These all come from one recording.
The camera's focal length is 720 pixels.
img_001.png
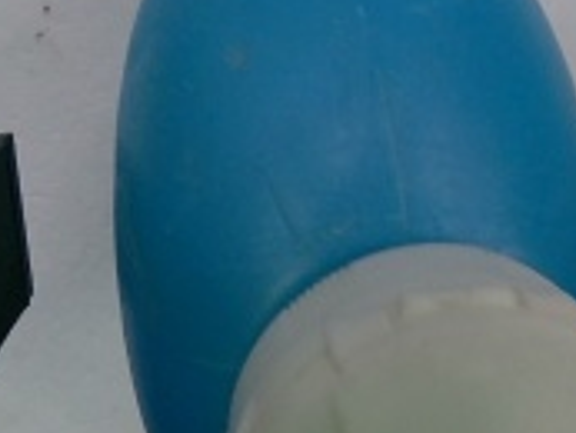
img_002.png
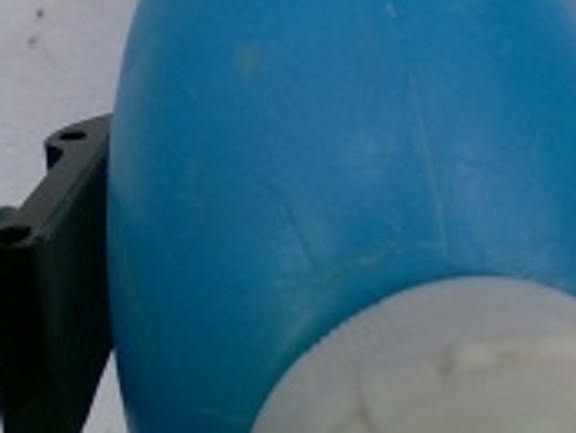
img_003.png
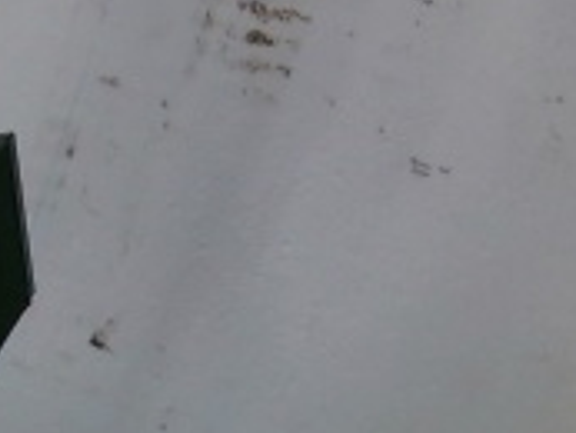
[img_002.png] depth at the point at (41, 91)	207mm.
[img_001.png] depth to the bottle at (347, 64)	65mm.
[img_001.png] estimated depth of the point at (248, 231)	64mm.
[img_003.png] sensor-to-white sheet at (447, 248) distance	282mm.
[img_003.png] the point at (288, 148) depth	278mm.
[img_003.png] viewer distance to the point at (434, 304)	285mm.
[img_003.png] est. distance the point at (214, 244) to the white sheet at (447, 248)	90mm.
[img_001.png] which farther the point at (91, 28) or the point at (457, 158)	The point at (91, 28).
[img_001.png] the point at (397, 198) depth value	61mm.
